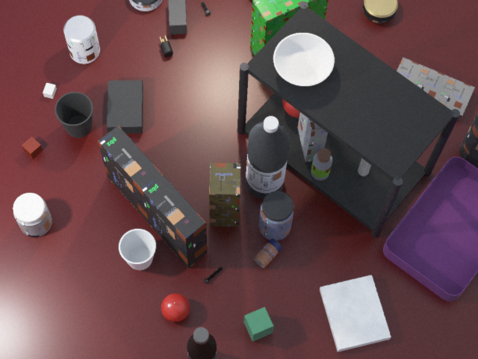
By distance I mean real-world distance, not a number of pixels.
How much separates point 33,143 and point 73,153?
3.76 inches

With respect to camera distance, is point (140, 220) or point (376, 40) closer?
point (140, 220)

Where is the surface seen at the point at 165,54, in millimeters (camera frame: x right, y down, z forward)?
(-178, -301, 2434)

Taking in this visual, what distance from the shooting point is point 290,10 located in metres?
2.262

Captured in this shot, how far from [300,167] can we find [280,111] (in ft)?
0.490

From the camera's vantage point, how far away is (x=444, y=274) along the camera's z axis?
2245 millimetres

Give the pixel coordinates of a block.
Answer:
(177,16)

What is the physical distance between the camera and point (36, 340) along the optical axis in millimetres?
2173

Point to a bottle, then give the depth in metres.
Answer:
(267, 157), 2.095 metres

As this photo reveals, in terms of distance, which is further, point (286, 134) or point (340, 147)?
point (340, 147)

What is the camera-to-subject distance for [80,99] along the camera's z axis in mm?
2326

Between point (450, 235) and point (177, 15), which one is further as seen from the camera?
point (177, 15)

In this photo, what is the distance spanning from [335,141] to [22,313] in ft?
2.669

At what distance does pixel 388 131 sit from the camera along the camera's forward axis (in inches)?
80.35

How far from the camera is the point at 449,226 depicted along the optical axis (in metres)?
2.290

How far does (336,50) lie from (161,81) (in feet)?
1.648

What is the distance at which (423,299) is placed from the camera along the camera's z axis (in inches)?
87.60

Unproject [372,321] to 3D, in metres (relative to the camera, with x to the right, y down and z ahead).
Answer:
(0.290, 0.307, 2.182)

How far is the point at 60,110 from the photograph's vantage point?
91.15 inches
